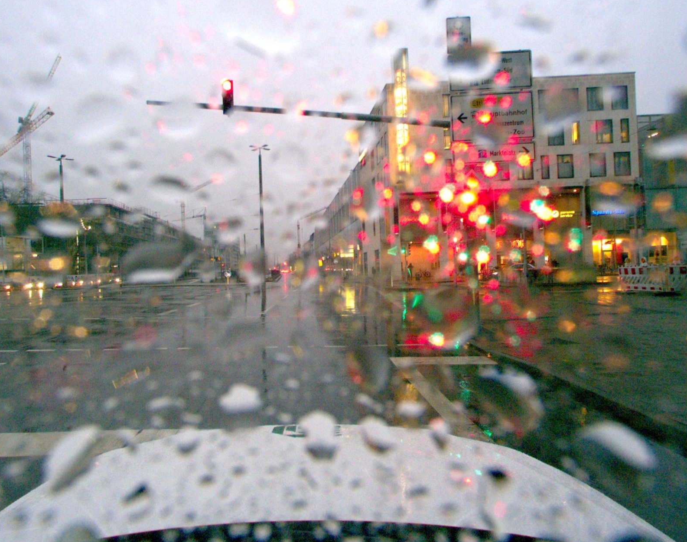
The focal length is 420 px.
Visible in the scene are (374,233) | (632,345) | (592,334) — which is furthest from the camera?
(374,233)

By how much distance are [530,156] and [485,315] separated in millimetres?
4125

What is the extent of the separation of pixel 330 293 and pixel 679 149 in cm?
4326

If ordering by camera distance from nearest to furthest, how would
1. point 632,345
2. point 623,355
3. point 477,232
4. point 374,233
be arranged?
point 623,355, point 632,345, point 477,232, point 374,233

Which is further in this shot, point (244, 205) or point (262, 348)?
point (244, 205)

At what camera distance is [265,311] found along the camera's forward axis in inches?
562

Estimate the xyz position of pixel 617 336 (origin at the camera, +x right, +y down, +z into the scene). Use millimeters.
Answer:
(5032, 1190, 8414)

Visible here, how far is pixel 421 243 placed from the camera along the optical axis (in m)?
52.3

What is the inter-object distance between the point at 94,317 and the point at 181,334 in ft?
16.7

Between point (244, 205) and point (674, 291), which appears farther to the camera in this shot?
point (244, 205)

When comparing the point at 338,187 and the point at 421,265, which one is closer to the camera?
the point at 421,265

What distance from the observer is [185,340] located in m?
8.34

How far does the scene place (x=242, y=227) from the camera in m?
38.9

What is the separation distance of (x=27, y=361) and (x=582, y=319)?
1159 centimetres

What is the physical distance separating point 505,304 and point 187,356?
439 inches

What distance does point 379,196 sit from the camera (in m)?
51.5

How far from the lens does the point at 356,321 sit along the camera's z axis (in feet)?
186

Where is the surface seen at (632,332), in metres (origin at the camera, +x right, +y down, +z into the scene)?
(5.47, 1.15, 8.71)

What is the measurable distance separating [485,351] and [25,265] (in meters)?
81.3

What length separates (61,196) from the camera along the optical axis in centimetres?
4322

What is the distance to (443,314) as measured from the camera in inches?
500

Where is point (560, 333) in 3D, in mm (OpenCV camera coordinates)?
(4289, 1230, 8952)

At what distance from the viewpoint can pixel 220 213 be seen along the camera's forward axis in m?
38.2
